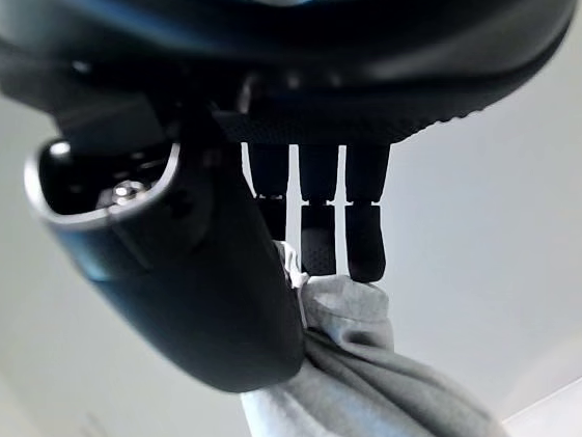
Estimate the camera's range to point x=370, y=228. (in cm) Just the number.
13.2
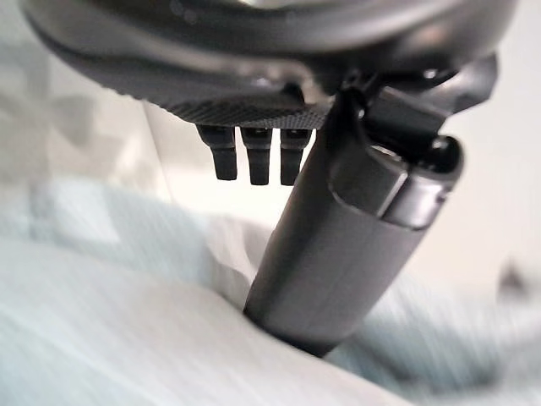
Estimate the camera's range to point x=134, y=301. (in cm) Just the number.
10.5
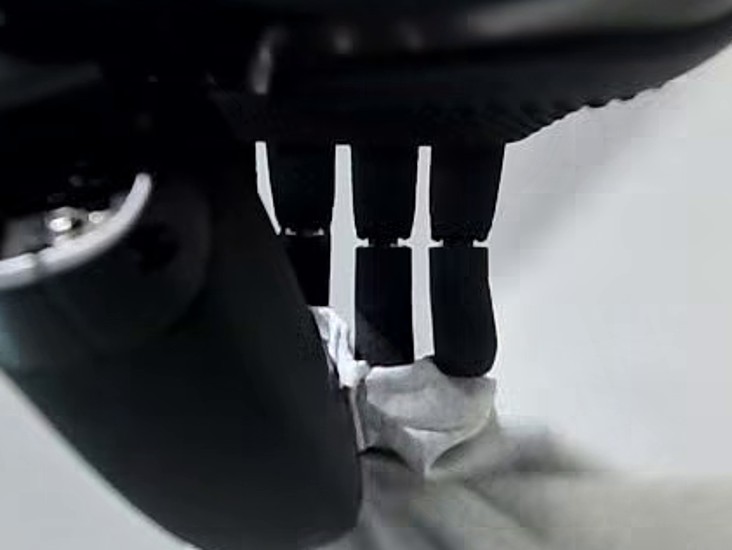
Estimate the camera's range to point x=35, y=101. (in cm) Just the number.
4.8
